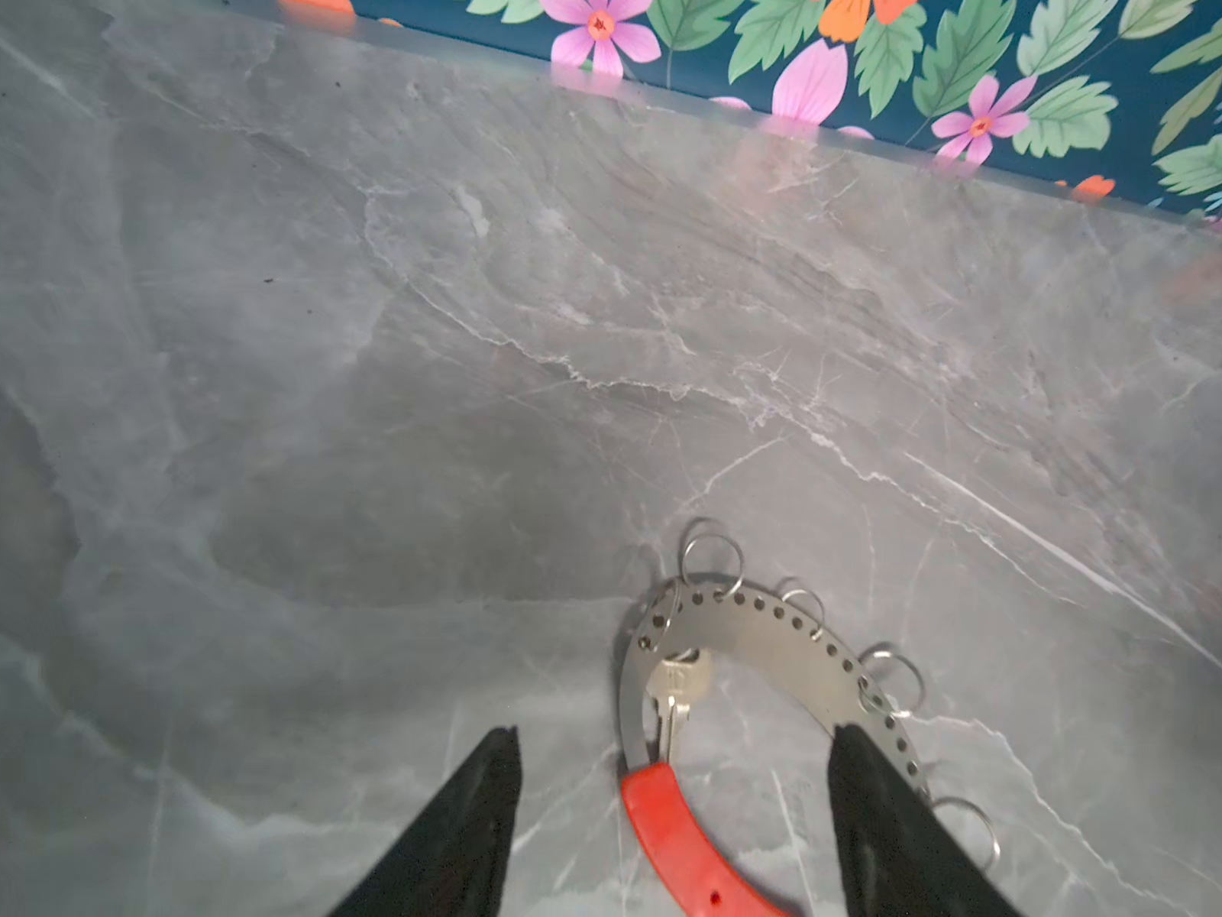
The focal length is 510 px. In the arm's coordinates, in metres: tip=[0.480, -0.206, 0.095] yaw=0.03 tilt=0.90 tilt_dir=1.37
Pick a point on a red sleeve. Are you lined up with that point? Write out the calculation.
Red sleeve: pixel (683, 841)
Where the gripper would land if lowered straight down: (606, 735)
Error right in the picture: about 0.024 m
Error up in the picture: about -0.028 m
Picture right, in the arm's axes = (cos(yaw), sin(yaw)) = (cos(0.03), sin(0.03)) = (1.000, 0.030)
Picture up, in the arm's axes = (-sin(yaw), cos(yaw)) = (-0.030, 1.000)
Move = error right * picture right + error up * picture up = 0.024 * (1.000, 0.030) + (-0.028) * (-0.030, 1.000) = (0.025, -0.027) m
New position = tip + move = (0.480, -0.206) + (0.025, -0.027) = (0.505, -0.233) m
Distance to move = sqrt(0.025^2 + (-0.027)^2) = 0.037 m
Lined up (within 0.02 m)? 0.037 >= 0.02, so no
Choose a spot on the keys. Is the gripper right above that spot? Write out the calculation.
Keys: pixel (674, 694)
Where the gripper would land if lowered straight down: (606, 735)
Error right in the picture: about 0.022 m
Error up in the picture: about 0.010 m
Picture right, in the arm's axes = (cos(yaw), sin(yaw)) = (cos(0.03), sin(0.03)) = (1.000, 0.030)
Picture up, in the arm's axes = (-sin(yaw), cos(yaw)) = (-0.030, 1.000)
Move = error right * picture right + error up * picture up = 0.022 * (1.000, 0.030) + 0.010 * (-0.030, 1.000) = (0.022, 0.011) m
New position = tip + move = (0.480, -0.206) + (0.022, 0.011) = (0.502, -0.195) m
Distance to move = sqrt(0.022^2 + 0.011^2) = 0.025 m
Lined up (within 0.02 m)? 0.025 >= 0.02, so no
